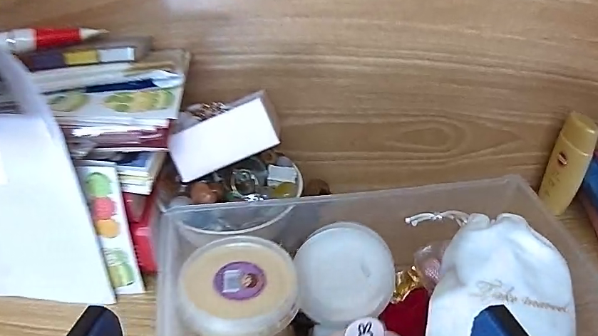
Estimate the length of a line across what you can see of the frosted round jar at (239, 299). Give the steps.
True size ≈ 6.4 cm
Edge pixels: (185, 322), (296, 277)
Size in the image = √((296 - 185)² + (322 - 277)²) = 120 px
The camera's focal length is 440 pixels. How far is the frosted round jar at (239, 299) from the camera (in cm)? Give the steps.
Distance = focal length × true size / size in the image = 440 × 6.4 / 120 = 23.5 cm
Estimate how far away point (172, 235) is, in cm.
24.7
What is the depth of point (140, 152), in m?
0.26
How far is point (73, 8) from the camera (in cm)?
28.2
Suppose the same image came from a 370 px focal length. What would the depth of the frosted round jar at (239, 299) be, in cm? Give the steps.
Distance = focal length × true size / size in the image = 370 × 6.4 / 120 = 19.7 cm
